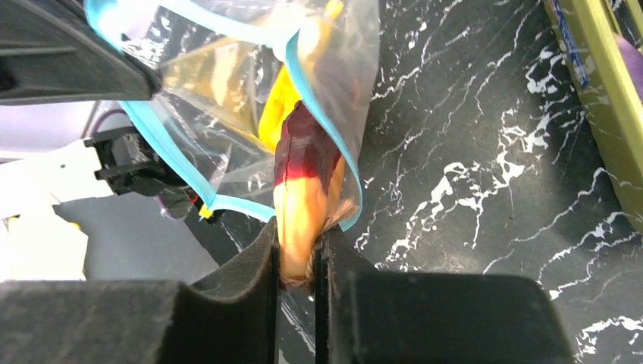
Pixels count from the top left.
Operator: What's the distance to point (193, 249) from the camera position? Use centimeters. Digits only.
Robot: 53.7
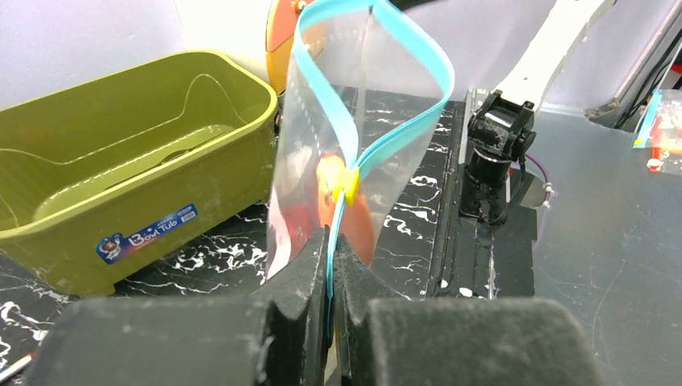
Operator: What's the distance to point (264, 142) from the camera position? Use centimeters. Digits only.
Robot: 46.8
